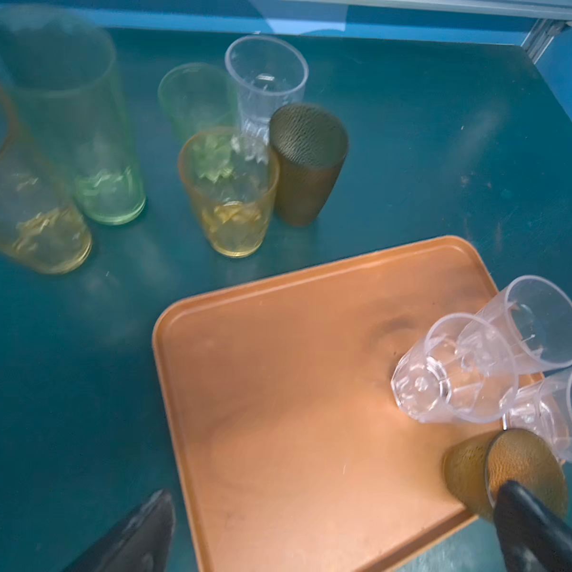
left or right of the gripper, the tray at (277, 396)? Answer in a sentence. The lateral correction needed for the tray at (277, 396) is to the left.
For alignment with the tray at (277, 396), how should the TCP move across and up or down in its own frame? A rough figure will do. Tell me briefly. You'd move 49 mm left and 111 mm down.
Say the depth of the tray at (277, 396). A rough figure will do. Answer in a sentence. The camera is separated from the tray at (277, 396) by 301 mm.
